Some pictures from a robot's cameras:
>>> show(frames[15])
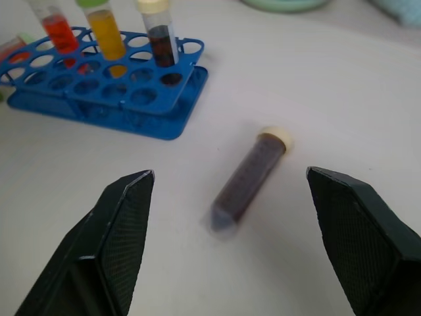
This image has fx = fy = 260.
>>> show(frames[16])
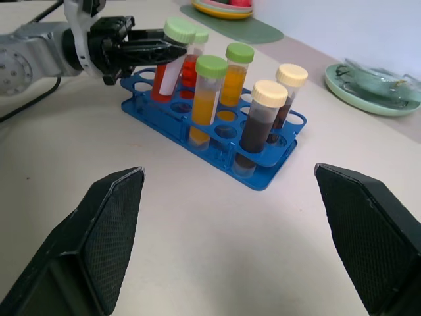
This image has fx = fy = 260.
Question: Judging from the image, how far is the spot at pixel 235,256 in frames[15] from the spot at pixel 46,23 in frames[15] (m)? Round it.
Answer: Approximately 0.33 m.

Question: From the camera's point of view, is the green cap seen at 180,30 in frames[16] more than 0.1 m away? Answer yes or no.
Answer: yes

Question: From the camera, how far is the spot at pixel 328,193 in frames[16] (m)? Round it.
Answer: It's about 0.09 m away.

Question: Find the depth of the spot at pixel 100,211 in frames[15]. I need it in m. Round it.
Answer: The camera is 0.07 m from the spot at pixel 100,211 in frames[15].

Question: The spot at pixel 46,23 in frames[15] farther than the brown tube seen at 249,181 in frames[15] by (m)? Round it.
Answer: Something like 0.07 m.

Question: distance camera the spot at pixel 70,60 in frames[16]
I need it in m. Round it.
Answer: 0.30 m or so.

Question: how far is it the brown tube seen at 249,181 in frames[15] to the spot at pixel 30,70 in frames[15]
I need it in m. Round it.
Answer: Close to 0.30 m.

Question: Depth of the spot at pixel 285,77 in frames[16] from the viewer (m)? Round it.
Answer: 0.30 m, roughly.

